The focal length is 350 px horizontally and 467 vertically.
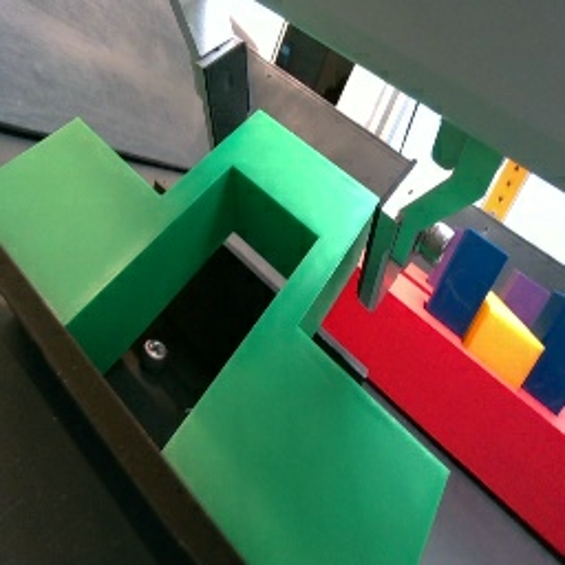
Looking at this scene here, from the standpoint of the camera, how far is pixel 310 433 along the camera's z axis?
8.9 centimetres

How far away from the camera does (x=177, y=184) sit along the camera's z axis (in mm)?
127

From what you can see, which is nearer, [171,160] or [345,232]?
[345,232]

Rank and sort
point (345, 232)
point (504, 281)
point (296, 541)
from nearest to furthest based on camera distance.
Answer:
point (296, 541)
point (345, 232)
point (504, 281)

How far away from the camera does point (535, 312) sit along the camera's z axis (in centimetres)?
34.7

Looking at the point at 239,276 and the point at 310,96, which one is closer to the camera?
the point at 239,276

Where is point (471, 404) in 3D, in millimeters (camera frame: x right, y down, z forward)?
(131, 62, 230)

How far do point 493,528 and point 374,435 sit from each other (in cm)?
17.4

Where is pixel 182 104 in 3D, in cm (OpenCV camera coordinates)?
(-11.6, -16.4, 42.1)

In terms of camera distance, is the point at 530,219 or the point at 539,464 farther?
the point at 530,219

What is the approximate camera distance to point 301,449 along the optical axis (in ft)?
0.29

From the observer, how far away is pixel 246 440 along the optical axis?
87 millimetres

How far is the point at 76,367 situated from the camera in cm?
8.3

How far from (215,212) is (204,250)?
0.52 inches

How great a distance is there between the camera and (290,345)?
10.0cm

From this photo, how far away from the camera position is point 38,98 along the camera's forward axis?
0.26m

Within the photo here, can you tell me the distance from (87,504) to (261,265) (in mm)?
237

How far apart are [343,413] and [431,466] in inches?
0.94

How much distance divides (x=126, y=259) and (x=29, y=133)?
0.21 meters

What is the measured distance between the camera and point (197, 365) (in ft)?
0.52

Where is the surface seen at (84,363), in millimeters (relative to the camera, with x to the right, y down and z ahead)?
(-47, 15, 84)

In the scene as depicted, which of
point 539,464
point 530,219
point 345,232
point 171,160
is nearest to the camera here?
point 345,232

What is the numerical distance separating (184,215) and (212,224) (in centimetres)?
1.7
